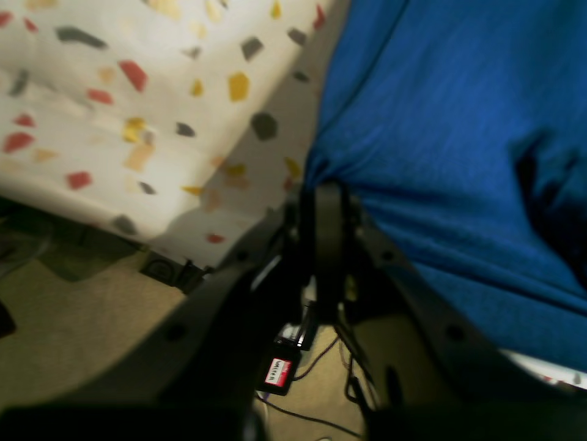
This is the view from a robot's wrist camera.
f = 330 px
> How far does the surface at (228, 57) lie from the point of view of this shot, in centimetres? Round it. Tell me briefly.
Around 17 cm.
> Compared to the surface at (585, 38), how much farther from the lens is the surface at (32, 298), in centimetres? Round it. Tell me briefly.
By about 73 cm.
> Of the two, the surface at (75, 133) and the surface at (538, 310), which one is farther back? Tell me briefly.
The surface at (538, 310), by depth.
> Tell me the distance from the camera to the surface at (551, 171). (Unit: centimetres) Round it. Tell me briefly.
18 cm or so.
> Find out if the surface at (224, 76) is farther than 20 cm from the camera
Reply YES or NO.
NO
